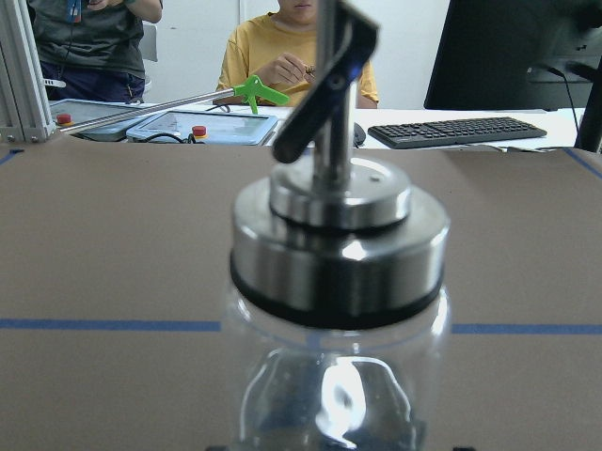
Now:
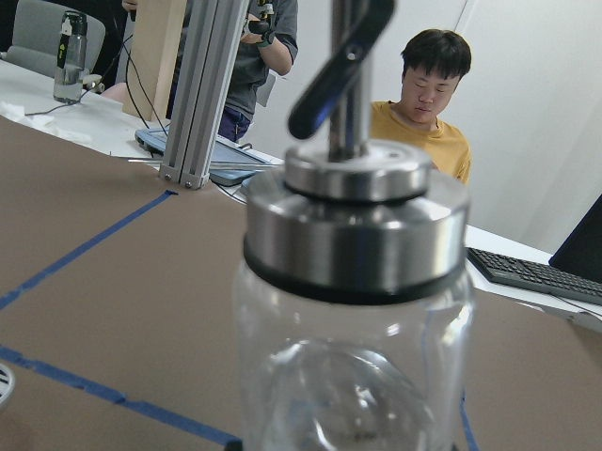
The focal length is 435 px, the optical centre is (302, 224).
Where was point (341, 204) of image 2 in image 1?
moved
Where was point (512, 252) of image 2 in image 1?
[416, 119]
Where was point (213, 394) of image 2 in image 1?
[34, 294]
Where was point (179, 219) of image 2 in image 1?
[22, 171]
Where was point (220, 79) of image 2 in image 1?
[13, 17]
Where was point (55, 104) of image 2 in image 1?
out of view
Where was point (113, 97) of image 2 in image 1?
out of view
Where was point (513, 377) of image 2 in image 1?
hidden
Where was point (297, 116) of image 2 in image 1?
moved
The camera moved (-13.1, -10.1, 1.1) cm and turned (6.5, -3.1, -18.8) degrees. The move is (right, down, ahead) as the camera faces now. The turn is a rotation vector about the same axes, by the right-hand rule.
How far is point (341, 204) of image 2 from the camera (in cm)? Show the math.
Same point in image 1: it moved, so can't triangulate
Depth: about 17.2 cm
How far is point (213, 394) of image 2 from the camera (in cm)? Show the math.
Same point in image 1: (34, 294)
Lens distortion: small
Without the rotation = (34, 294) rotated by (-6.5, 3.1, 18.8) degrees = (46, 256)
Shift in x = 46 - 213 = -167 px
Pixels from centre = 46 - 302 = -256 px
Depth = (focal length * move right - pixels from centre * move ahead) / shift = (435 * (-13.1) - (-256) * 1.1) / (-167) = (-5698.5 - (-281.6)) / (-167) = -5416.9 / (-167) = 32.4 cm
